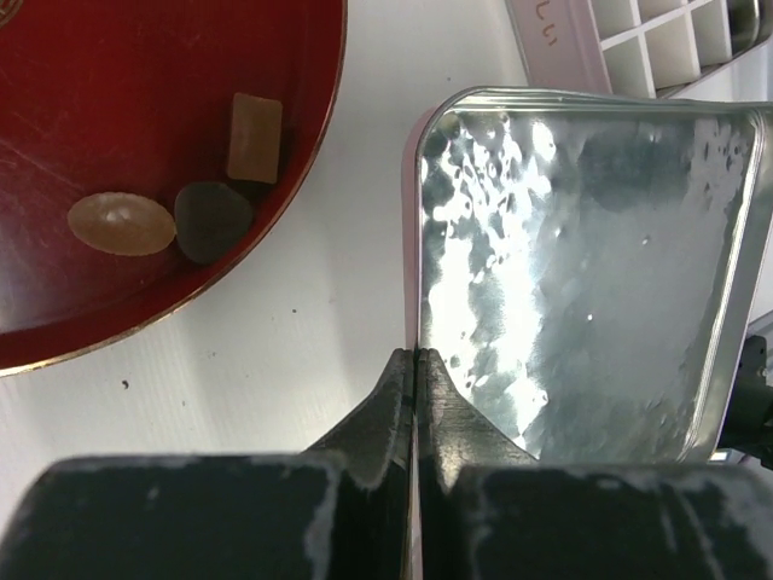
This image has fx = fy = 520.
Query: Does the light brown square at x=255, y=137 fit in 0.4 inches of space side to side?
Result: No.
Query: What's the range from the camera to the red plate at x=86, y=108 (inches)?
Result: 8.1 inches.
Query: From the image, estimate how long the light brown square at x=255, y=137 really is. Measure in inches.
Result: 1.4 inches.
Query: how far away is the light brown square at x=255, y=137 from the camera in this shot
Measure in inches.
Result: 8.9 inches.
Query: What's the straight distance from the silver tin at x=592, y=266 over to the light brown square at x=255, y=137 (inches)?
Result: 6.0 inches.
